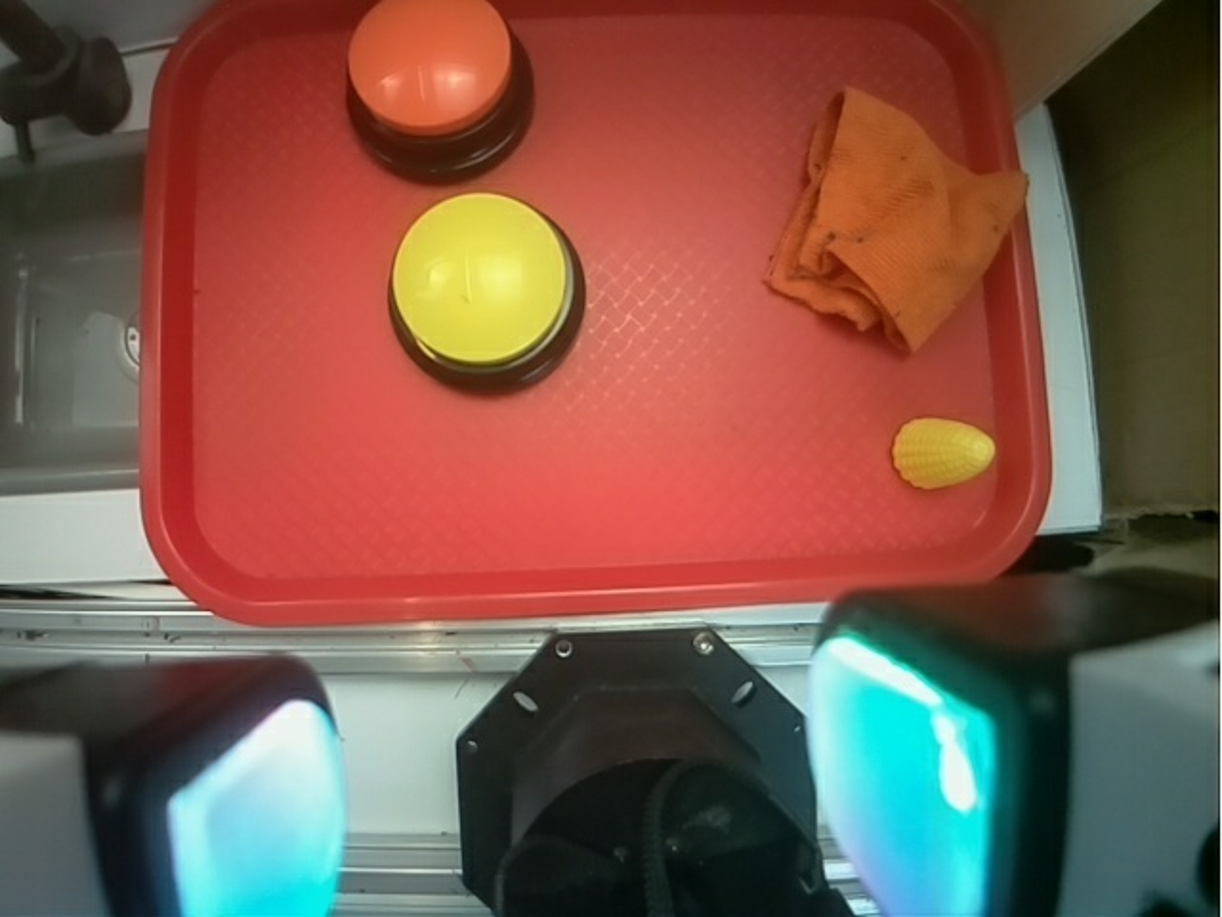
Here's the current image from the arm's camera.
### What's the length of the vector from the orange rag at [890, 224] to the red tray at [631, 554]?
Approx. 18.2 cm

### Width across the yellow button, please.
Approx. 8.0 cm

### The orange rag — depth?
Approx. 26.2 cm

